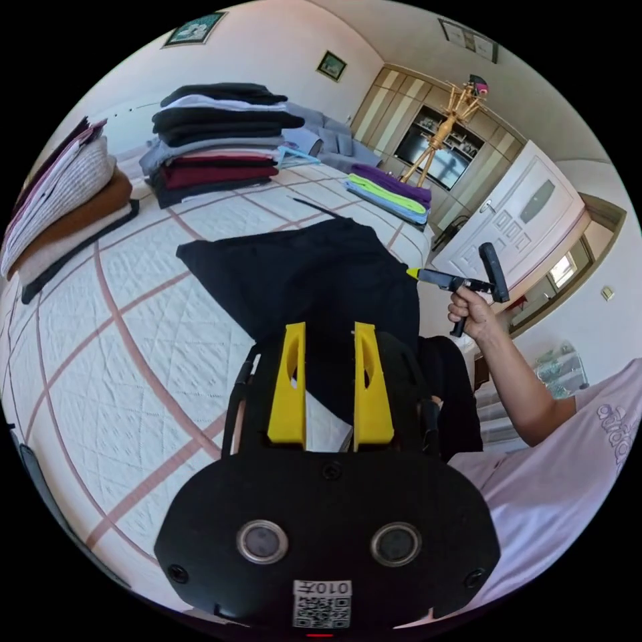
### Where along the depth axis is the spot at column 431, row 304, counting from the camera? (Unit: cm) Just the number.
192.9

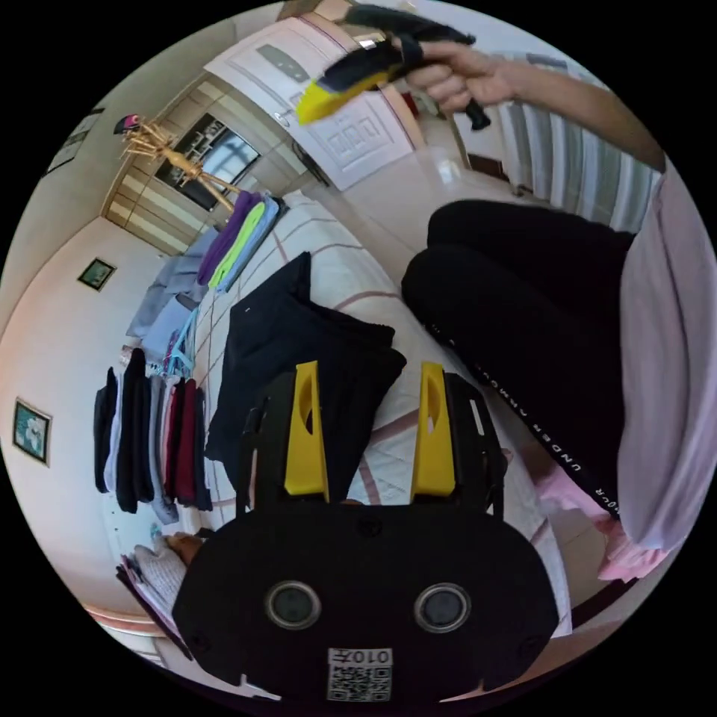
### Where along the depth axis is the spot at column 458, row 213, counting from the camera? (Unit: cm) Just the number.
30.8

